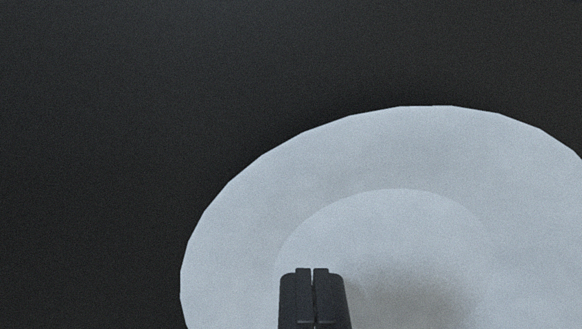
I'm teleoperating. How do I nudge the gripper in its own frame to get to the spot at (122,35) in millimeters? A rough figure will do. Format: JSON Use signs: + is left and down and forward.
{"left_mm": 84, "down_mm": -93, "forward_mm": 54}
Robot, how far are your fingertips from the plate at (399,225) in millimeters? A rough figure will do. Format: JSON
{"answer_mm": 73}
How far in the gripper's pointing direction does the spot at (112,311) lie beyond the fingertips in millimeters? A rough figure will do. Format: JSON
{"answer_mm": 49}
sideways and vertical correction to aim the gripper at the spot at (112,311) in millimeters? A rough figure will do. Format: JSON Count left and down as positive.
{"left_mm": 131, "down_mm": 84}
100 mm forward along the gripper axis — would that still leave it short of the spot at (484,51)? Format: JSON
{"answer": false}
